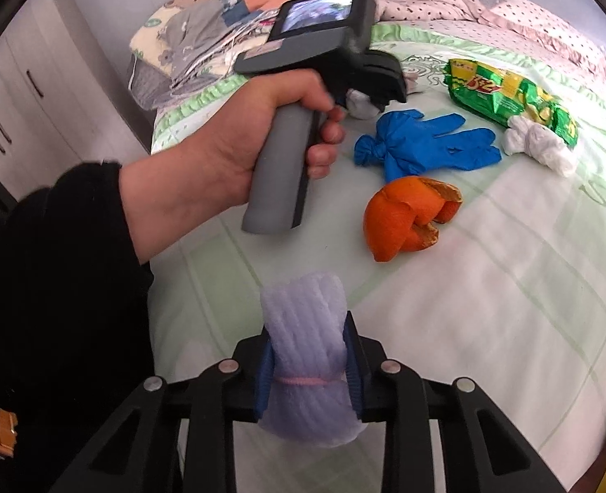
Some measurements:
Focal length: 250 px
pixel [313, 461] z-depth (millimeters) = 93
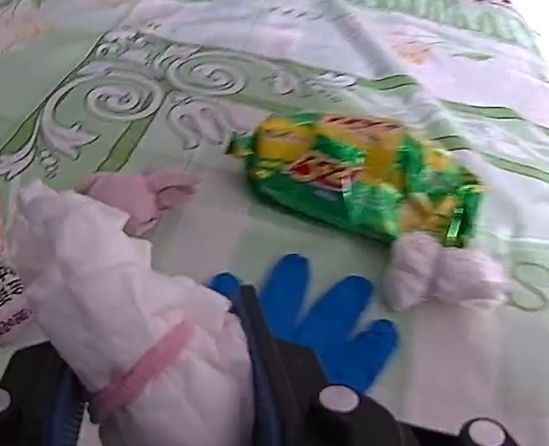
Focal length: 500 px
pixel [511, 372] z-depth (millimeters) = 288
